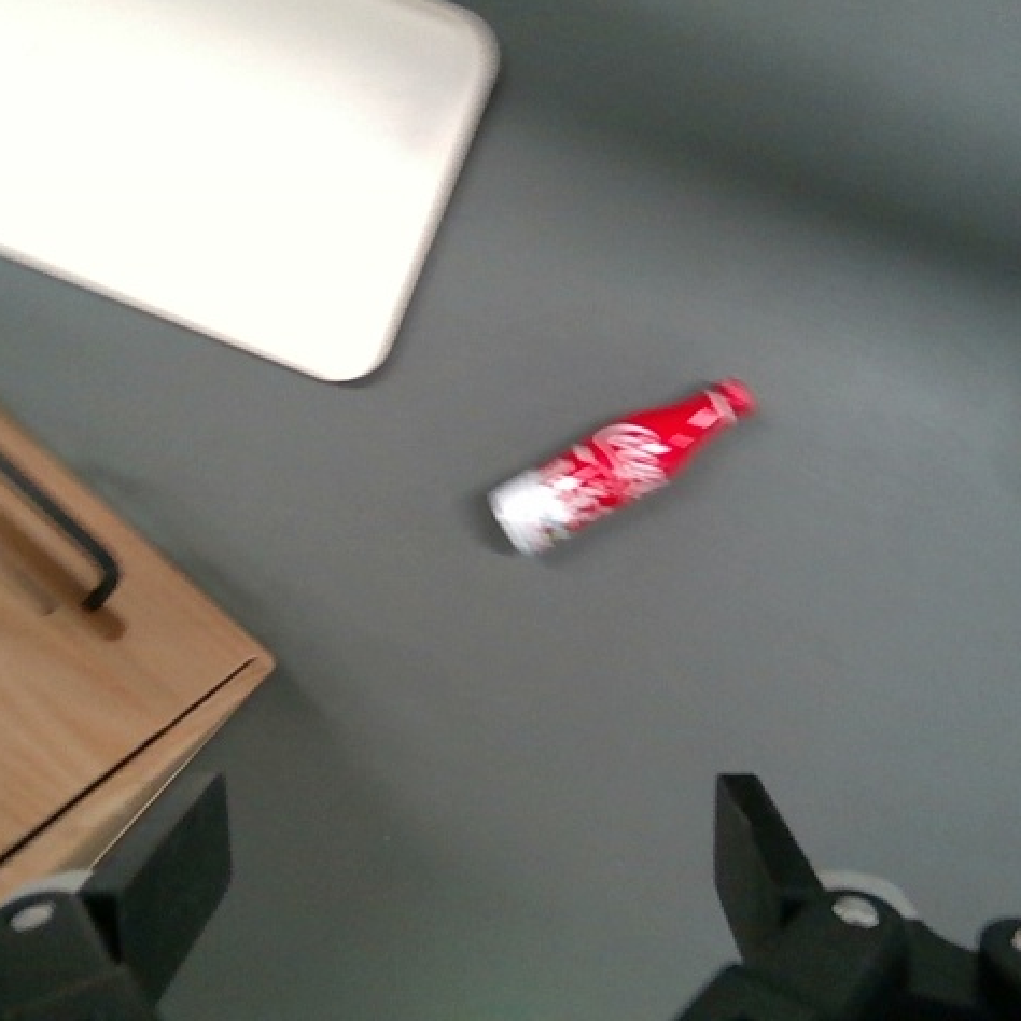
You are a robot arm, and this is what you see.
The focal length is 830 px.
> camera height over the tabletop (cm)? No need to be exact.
About 61 centimetres
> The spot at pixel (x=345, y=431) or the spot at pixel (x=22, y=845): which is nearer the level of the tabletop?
The spot at pixel (x=345, y=431)
